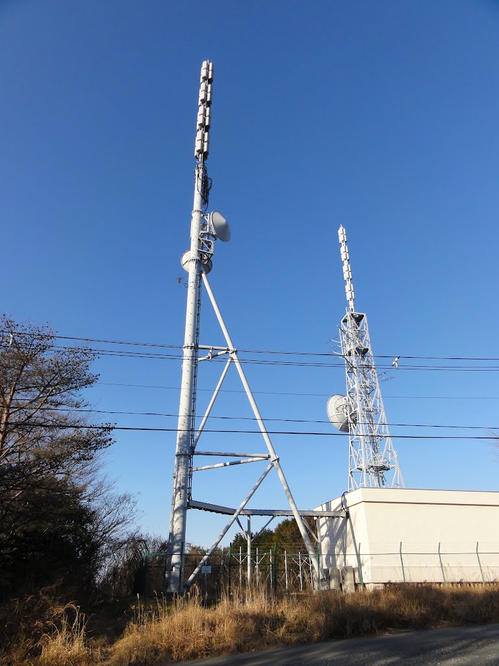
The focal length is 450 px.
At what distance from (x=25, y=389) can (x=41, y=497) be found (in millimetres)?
3565

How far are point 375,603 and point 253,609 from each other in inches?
153

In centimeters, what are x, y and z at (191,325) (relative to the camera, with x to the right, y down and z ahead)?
(-273, -35, 2125)

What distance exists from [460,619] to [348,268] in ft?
97.8

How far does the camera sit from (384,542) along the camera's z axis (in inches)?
890

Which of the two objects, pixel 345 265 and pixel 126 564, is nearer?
pixel 126 564

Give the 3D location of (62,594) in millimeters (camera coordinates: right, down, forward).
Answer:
(-5747, 8046, 13789)

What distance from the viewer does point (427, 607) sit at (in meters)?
13.0

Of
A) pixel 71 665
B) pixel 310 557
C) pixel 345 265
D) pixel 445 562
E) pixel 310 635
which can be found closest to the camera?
pixel 71 665

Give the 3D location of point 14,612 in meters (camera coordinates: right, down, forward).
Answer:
(-5.91, 7.02, 11.28)

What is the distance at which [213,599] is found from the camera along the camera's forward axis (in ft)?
51.6

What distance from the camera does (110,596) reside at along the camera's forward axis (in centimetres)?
1873

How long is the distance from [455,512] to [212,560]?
13420 mm

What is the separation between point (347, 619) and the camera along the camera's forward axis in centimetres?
1148

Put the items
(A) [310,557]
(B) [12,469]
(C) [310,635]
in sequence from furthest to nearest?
(A) [310,557]
(B) [12,469]
(C) [310,635]

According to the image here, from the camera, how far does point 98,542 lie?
20766 millimetres

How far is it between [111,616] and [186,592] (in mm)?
3361

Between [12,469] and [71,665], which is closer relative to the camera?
[71,665]

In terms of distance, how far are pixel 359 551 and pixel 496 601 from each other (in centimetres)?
972

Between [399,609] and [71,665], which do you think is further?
[399,609]

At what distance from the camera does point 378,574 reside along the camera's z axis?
841 inches

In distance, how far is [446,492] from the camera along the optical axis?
2461cm

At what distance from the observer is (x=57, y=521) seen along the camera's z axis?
16156 millimetres
